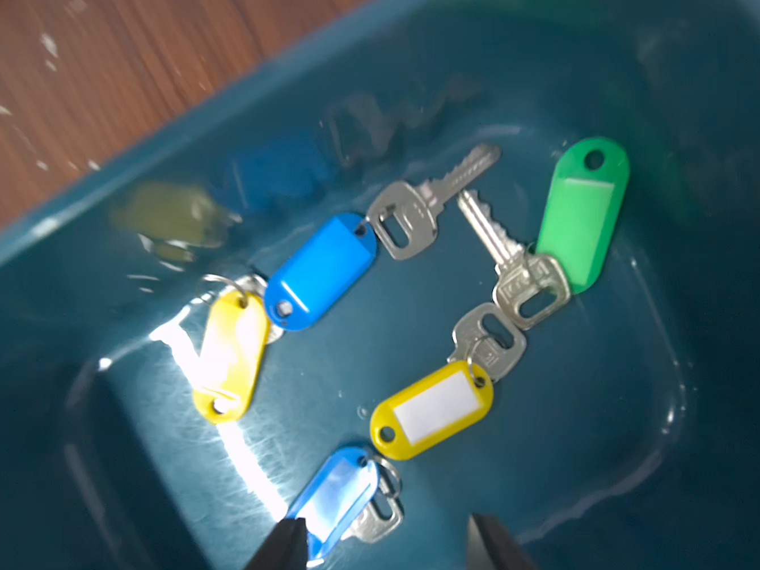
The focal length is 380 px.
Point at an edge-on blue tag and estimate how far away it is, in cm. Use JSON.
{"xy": [340, 490], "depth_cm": 14.6}
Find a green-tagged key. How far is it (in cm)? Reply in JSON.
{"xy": [594, 167], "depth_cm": 13.0}
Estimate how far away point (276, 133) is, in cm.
9.5
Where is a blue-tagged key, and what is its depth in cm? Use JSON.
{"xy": [329, 263], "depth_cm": 14.1}
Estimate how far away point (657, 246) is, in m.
0.129
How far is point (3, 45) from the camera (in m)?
0.150
